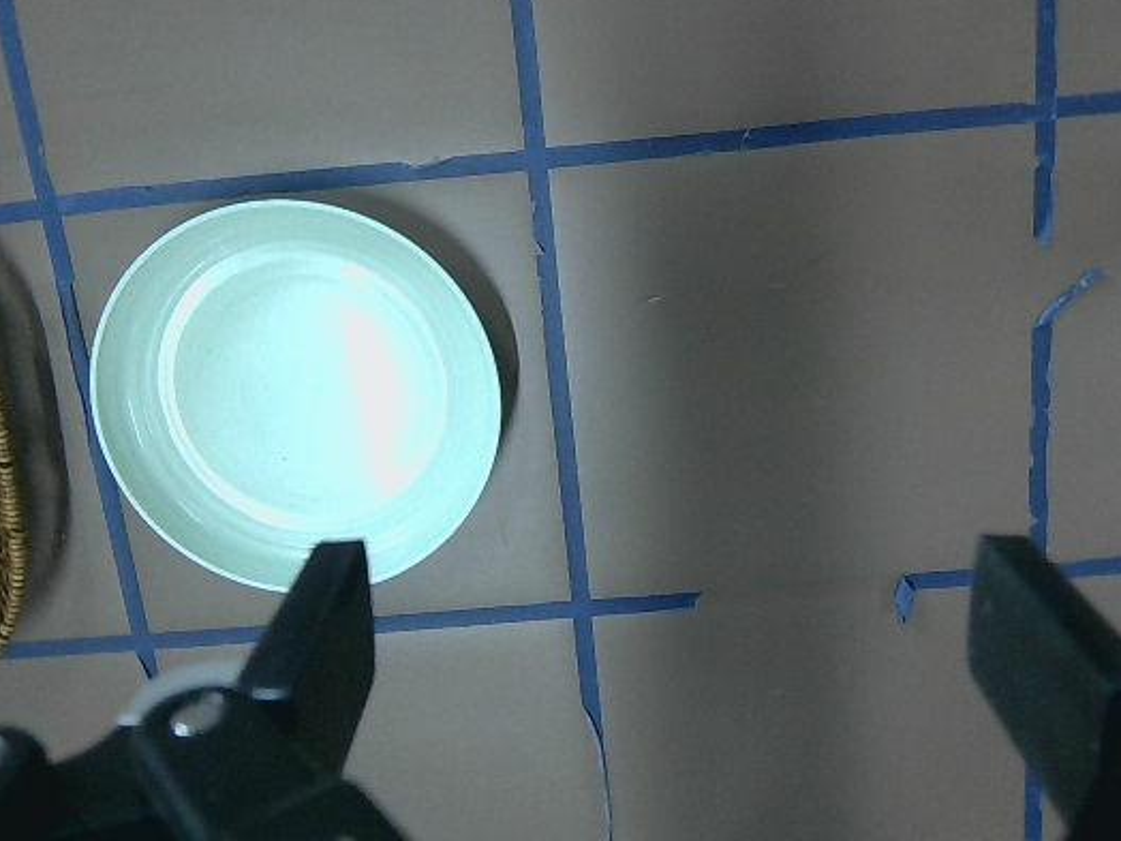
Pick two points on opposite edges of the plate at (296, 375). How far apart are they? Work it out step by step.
Actual span: about 19.7 cm
Opposite edges: (92, 411), (497, 374)
Apparent span = sqrt((497 - 92)^2 + (411 - 374)^2) = 407 px
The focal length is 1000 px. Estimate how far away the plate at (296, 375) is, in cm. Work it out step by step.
Depth = focal length * actual span / apparent span = 1000 * 19.7 / 407 = 48.4 cm
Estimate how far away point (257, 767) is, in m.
0.090
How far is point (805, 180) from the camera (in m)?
0.476
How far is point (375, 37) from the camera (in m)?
0.464
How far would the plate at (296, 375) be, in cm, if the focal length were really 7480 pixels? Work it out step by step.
Depth = focal length * actual span / apparent span = 7480 * 19.7 / 407 = 362.1 cm
